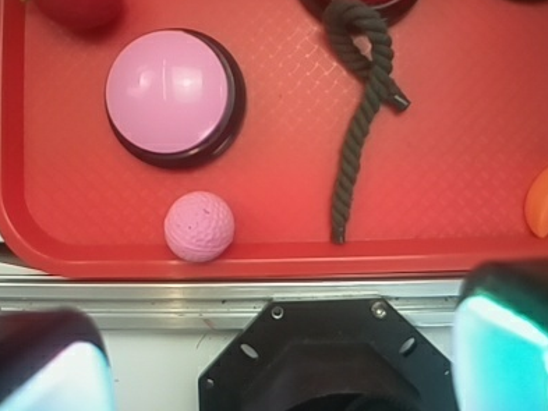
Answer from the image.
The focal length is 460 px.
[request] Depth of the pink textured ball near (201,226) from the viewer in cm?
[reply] Estimated at 26.0cm.
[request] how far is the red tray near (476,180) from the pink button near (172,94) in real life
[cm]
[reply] About 19.6cm apart.
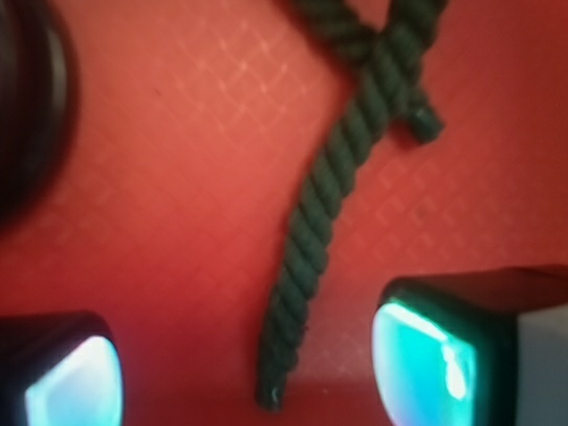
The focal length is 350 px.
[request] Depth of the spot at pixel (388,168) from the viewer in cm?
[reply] Estimated at 10.9cm.
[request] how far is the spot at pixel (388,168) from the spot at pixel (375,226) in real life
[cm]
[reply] About 1.8cm apart.
